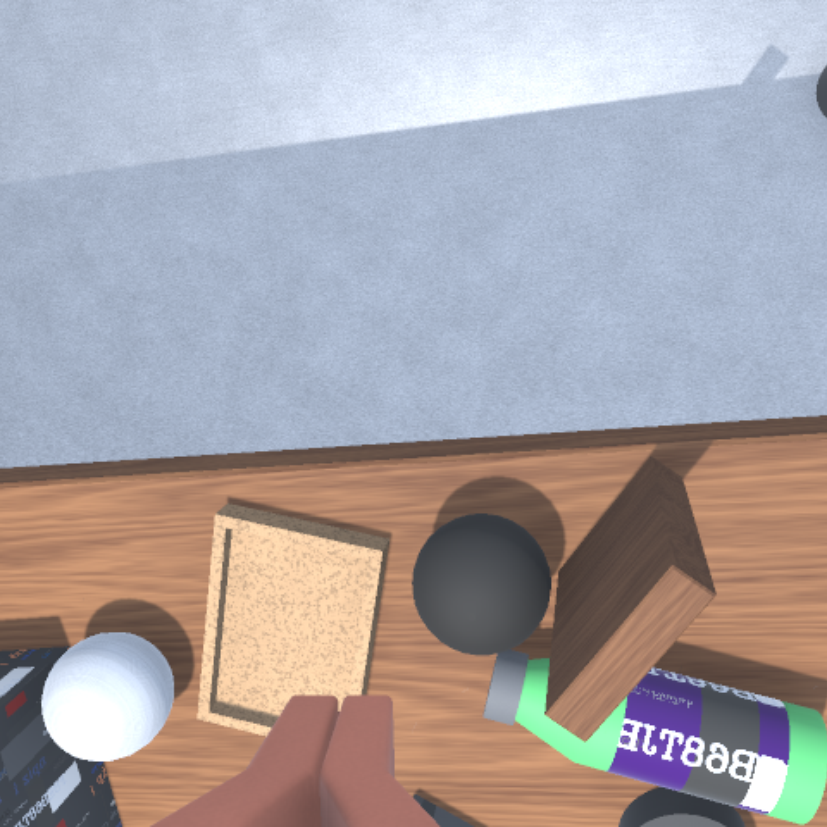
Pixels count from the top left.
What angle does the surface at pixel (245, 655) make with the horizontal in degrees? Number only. 0
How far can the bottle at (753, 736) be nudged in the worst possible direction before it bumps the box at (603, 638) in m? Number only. 0.020
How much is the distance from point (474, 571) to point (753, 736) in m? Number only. 0.130
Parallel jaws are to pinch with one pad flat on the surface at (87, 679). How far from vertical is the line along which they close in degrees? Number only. 48
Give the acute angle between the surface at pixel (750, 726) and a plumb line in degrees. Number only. 33
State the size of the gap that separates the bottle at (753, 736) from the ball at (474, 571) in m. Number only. 0.007
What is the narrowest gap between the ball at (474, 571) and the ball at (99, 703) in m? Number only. 0.130
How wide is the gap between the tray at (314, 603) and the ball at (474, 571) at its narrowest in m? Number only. 0.019
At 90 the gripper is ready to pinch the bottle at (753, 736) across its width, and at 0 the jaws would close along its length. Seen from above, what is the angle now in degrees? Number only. 12
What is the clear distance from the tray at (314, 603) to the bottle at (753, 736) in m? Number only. 0.056
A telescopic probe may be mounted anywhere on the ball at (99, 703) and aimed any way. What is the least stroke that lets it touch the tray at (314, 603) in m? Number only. 0.011
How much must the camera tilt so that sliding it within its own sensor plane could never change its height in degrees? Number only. 19
